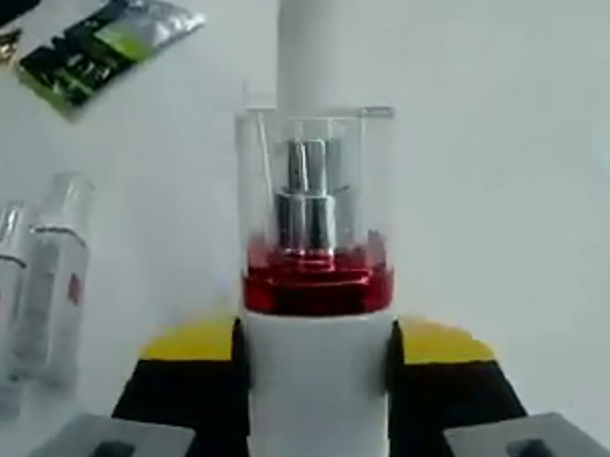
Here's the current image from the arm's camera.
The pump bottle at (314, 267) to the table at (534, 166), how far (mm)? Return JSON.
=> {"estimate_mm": 254}
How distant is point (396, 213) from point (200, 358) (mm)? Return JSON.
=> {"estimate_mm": 193}
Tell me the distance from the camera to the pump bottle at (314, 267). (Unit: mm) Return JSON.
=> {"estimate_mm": 103}
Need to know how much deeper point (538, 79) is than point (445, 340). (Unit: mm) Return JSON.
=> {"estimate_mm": 237}
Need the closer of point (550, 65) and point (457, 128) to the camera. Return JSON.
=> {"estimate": "point (457, 128)"}
